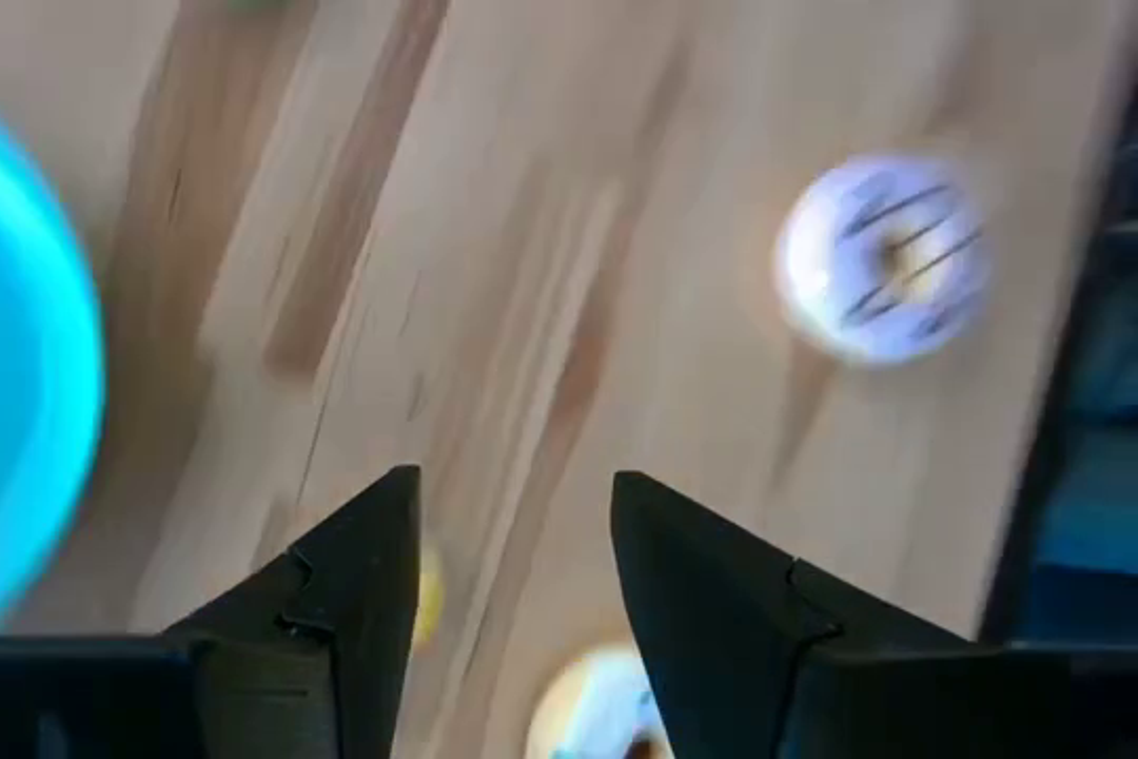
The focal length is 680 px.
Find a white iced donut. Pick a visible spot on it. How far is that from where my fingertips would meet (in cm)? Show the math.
Where the fingertips would meet: pixel (532, 504), depth ≈ 11.0 cm
White iced donut: pixel (881, 262), depth ≈ 27.1 cm
Ahead = object depth - fingertip depth = 27.1 - 11.0 = 16.1 cm
Right of the fingertips ≈ 15.5 cm
Down from the fingertips ≈ -6.8 cm
Straight-line distance = sqrt(ahead^2 + right^2 + down^2) = sqrt(16.1^2 + 15.5^2 + (-6.8)^2) = 23.4 cm
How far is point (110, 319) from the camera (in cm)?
23.3
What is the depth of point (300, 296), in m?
0.248
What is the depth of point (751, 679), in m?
0.067
